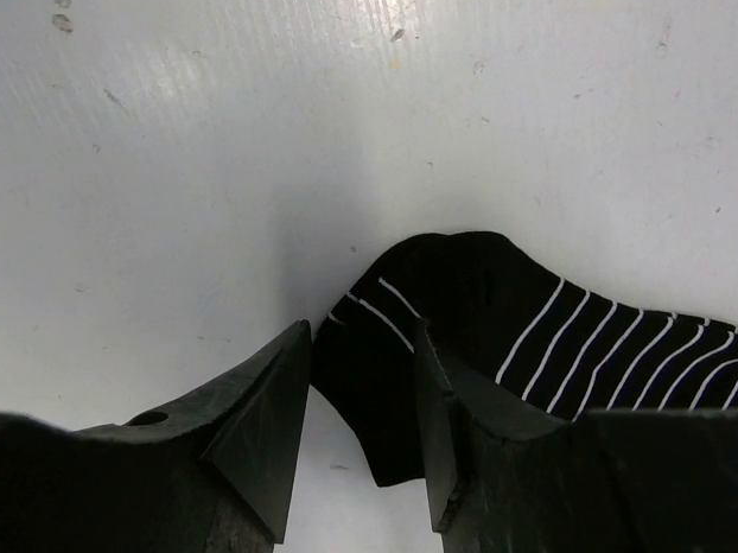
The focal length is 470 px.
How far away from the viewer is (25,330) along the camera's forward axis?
5.81 inches

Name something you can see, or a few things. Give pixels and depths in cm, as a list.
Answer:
- striped sock [463,315]: 15.2 cm

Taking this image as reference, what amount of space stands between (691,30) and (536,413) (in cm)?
12.7

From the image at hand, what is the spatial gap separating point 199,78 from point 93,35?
0.090ft

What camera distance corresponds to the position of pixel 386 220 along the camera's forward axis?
14.5cm

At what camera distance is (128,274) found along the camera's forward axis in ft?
0.47

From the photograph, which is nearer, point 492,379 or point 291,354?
point 291,354

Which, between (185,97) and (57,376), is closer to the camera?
(185,97)

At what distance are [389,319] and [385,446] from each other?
55mm

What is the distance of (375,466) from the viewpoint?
0.18 metres

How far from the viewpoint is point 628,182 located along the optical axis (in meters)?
0.15

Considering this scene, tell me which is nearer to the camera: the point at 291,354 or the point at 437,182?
the point at 291,354

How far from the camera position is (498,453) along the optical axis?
4.4 cm

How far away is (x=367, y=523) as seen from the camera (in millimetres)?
194

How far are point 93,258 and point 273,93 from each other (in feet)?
0.24

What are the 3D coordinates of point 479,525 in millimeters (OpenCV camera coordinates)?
(15, 34, 63)

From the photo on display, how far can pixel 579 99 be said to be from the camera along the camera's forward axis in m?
0.14

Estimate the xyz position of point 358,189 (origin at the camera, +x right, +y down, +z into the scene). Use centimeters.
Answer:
(-0.3, -2.6, 14.1)
